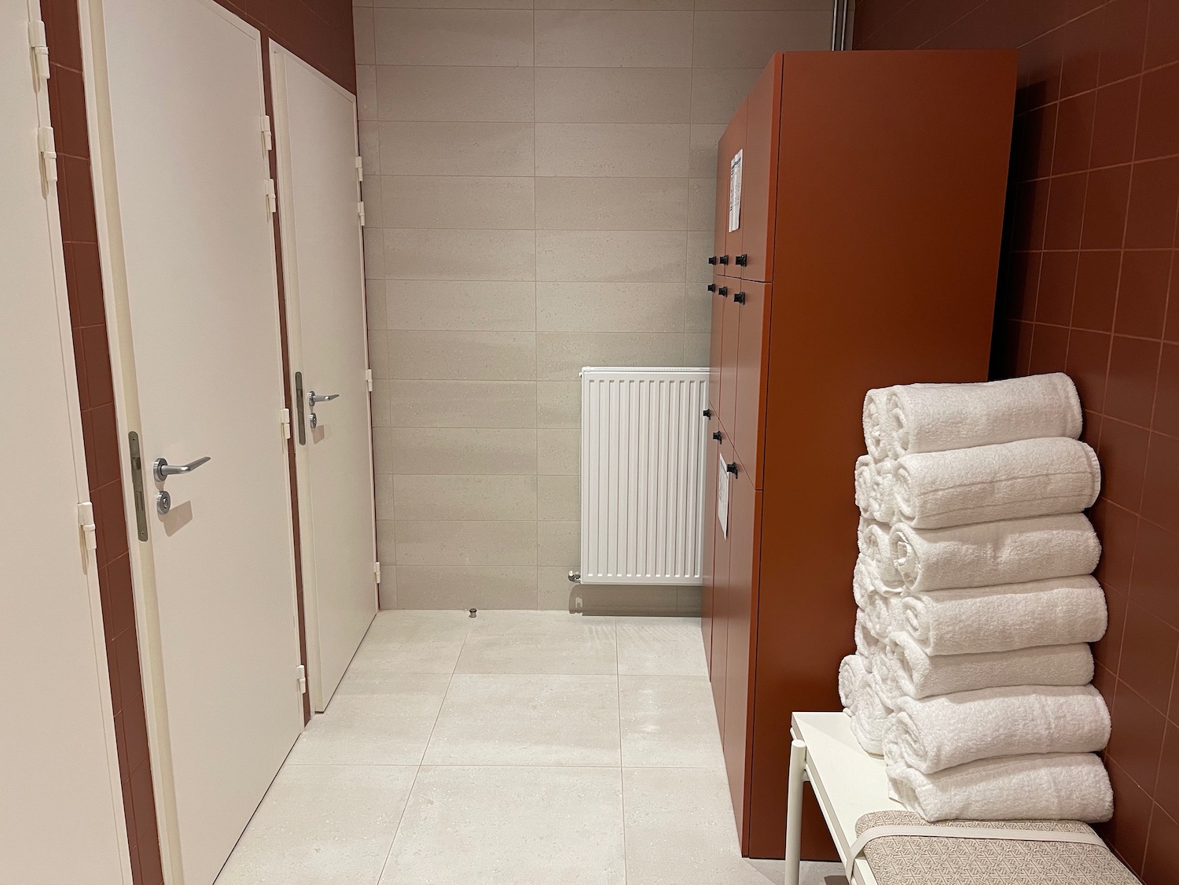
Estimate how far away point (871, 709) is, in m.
1.925
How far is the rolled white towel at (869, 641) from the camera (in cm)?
204.2
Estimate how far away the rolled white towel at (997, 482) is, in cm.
168.9
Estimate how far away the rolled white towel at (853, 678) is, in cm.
206.6
